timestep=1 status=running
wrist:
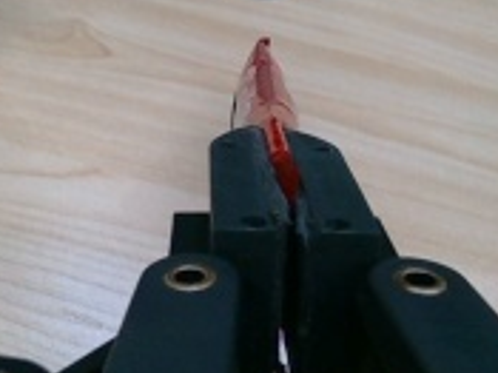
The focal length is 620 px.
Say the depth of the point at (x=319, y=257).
7.9 centimetres.

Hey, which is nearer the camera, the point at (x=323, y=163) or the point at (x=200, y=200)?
Looks like the point at (x=323, y=163).

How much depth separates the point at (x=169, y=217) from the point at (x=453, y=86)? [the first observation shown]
6.4 centimetres.

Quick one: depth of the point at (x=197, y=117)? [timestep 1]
The camera is 24.2 centimetres from the point at (x=197, y=117).

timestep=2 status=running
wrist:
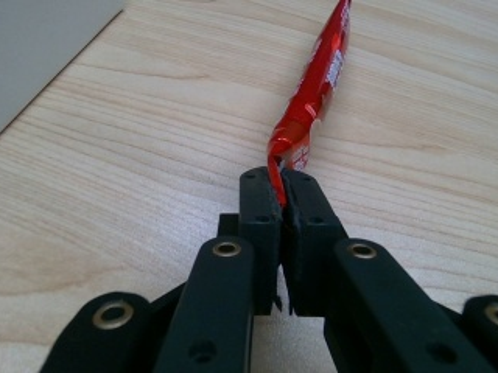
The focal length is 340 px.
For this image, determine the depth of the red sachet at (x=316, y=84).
I'd say 12.6 centimetres.

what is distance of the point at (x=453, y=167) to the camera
15.0 centimetres.

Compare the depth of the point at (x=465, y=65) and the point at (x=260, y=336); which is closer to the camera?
The point at (x=260, y=336) is the nearer one.

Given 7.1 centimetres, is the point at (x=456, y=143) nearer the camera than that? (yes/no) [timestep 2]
no

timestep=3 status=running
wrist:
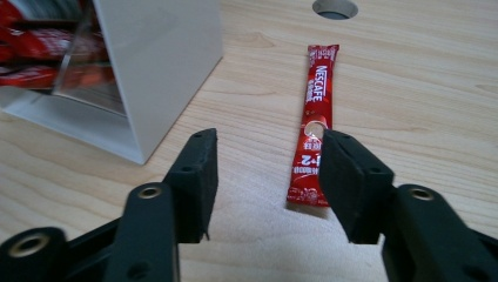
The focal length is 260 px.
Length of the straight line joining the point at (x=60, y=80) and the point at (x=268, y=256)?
About 12.8 centimetres, straight-line.

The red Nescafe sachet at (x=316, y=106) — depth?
Roughly 18.7 centimetres from the viewpoint.

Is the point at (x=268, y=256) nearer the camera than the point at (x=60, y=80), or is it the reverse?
The point at (x=60, y=80) sits closer.

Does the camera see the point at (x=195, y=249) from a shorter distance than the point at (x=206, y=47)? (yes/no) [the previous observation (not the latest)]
yes

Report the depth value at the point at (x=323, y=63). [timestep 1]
Close to 27.4 centimetres.

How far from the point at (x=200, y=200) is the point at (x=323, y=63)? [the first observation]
Straight line: 9.5 centimetres.

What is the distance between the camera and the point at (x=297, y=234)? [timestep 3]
I'd say 14.3 centimetres.

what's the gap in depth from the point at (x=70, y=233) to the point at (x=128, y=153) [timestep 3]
I'd say 2.9 centimetres.

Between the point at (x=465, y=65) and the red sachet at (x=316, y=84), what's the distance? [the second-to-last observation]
Approximately 11.9 centimetres.

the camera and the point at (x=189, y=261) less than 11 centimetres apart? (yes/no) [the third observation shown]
no

